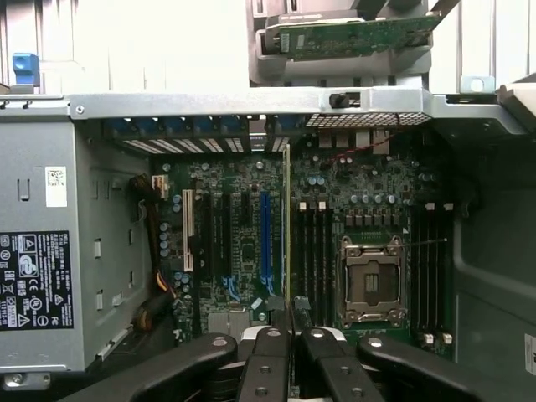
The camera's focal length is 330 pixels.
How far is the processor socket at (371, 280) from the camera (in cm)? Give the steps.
Real size ≈ 8.4 cm
Opposite edges: (371, 244), (371, 321)
Size in the image = 321 - 244 = 77 px
Distance from the camera = focal length × real size / size in the image = 330 × 8.4 / 77 = 36.0 cm
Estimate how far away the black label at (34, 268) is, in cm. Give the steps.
Real size ≈ 6.3 cm
Opposite edges: (34, 232), (36, 328)
Size in the image = √((36 - 34)² + (328 - 232)²) = 96 px
Distance from the camera = focal length × real size / size in the image = 330 × 6.3 / 96 = 21.7 cm
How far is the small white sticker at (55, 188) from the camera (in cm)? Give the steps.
Real size ≈ 2.6 cm
Opposite edges: (55, 166), (56, 206)
Size in the image = √((56 - 55)² + (206 - 166)²) = 40 px
Distance from the camera = focal length × real size / size in the image = 330 × 2.6 / 40 = 21.4 cm
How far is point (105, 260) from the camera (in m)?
0.251
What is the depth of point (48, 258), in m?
0.212
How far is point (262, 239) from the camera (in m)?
0.357
